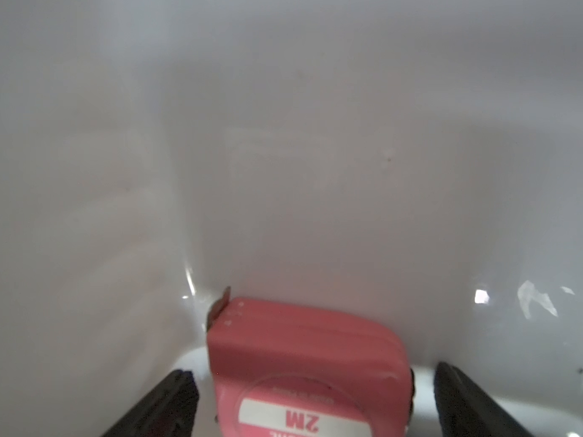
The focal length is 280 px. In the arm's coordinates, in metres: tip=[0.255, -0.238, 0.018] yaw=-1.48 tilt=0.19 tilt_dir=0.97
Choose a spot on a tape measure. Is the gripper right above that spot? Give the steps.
Tape measure: at (305, 373)
Spot straight below the gripper: (315, 383)
Error right in the image ≈ -0.001 m
Error up in the image ≈ 0.015 m
Image right, in the arm's axes = (cos(yaw), sin(yaw)) = (cos(-1.48), sin(-1.48)) = (0.091, -0.996)
Image up, in the arm's axes = (-sin(yaw), cos(yaw)) = (0.996, 0.091)
Move = error right × image right + error up × image up = -0.001 × (0.091, -0.996) + 0.015 × (0.996, 0.091) = (0.015, 0.002) m
New position = tip + move = (0.255, -0.238) + (0.015, 0.002) = (0.270, -0.236) m
Distance to move = √(0.015² + 0.002²) = 0.015 m
Lined up (within 0.02 m)? 0.015 < 0.02, so yes
